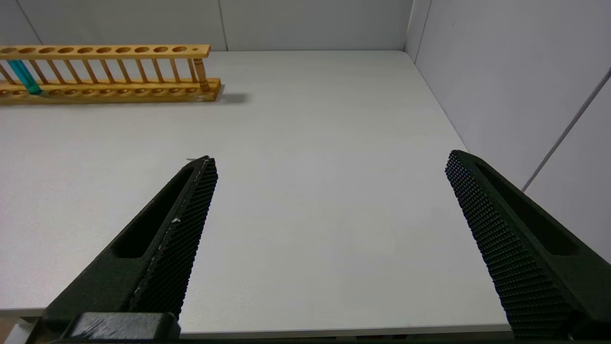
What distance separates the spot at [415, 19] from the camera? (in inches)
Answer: 28.0
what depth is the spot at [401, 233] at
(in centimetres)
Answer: 34.7
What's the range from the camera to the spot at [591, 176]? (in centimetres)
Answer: 29.1
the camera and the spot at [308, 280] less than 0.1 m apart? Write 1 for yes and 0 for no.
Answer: 0
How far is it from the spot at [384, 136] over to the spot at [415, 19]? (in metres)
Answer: 0.384
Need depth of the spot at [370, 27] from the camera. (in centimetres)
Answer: 73.6
